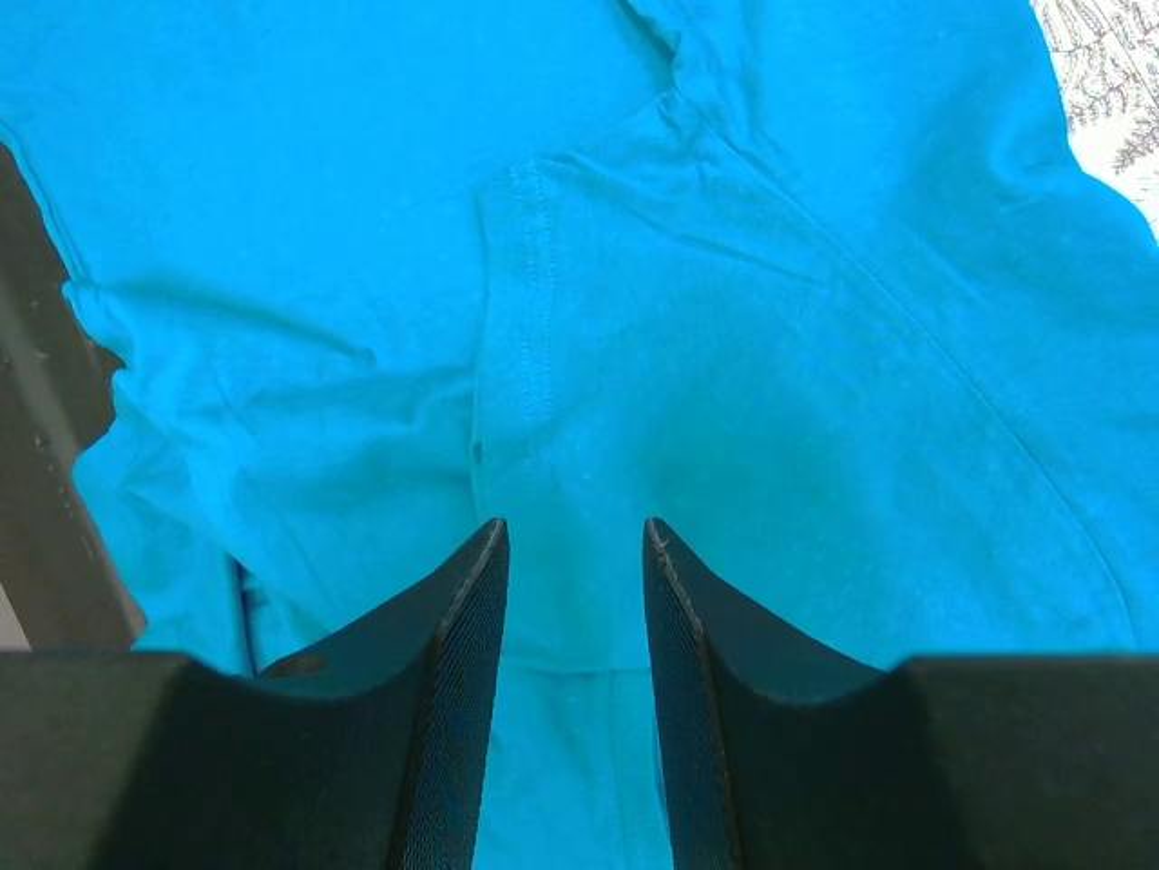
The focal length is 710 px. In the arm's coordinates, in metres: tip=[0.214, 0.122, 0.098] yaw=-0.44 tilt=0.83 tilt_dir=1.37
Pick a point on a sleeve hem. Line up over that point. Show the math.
Sleeve hem: at (535, 272)
Where the gripper would land: (638, 488)
Gap right in the picture: about -0.034 m
Gap up in the picture: about 0.068 m
Picture right, in the arm's axes = (cos(yaw), sin(yaw)) = (cos(-0.44), sin(-0.44)) = (0.905, -0.426)
Picture up, in the arm's axes = (-sin(yaw), cos(yaw)) = (0.426, 0.905)
Move = gap right * picture right + gap up * picture up = -0.034 * (0.905, -0.426) + 0.068 * (0.426, 0.905) = (-0.002, 0.076) m
Goal = tip + move = (0.214, 0.122) + (-0.002, 0.076) = (0.212, 0.198) m
Distance to move = sqrt((-0.002)^2 + 0.076^2) = 0.076 m
Lined up already (within 0.02 m)? 0.076 >= 0.02, so no
